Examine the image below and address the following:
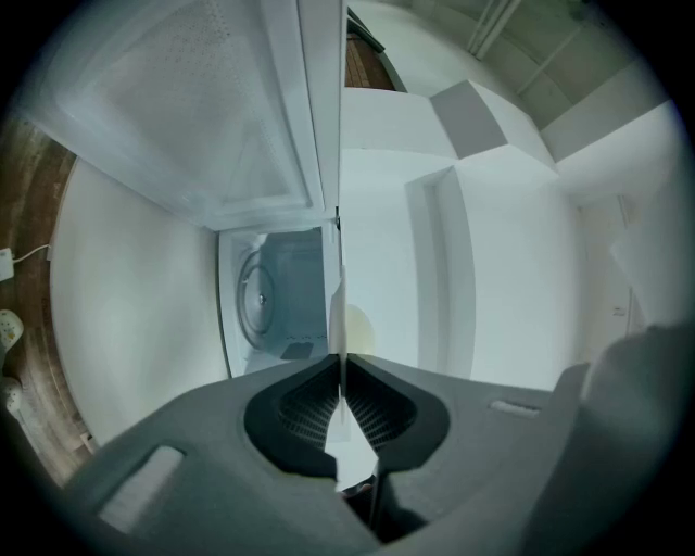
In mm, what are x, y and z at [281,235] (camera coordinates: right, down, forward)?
(-167, -106, 406)

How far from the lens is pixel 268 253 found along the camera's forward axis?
1.477ft

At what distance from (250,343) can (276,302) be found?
18.7 cm

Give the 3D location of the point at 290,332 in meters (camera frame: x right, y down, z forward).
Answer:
(-0.184, 0.192, 0.514)

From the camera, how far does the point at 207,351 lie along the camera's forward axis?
23.6cm

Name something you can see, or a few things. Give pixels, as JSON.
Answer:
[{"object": "plate", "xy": [339, 317]}]

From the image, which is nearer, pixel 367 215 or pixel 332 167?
pixel 332 167

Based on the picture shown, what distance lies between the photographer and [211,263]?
0.27 metres

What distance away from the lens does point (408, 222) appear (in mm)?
653

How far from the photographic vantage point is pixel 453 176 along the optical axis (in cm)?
52.3

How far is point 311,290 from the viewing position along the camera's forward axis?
0.54m

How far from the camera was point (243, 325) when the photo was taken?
0.980ft

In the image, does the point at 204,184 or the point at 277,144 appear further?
the point at 204,184

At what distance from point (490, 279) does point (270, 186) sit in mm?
722

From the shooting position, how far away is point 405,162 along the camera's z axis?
0.51 meters

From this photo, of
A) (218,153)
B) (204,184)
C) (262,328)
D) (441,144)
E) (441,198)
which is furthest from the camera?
(441,198)

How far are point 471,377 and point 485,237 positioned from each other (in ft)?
1.78

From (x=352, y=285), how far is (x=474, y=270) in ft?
1.49
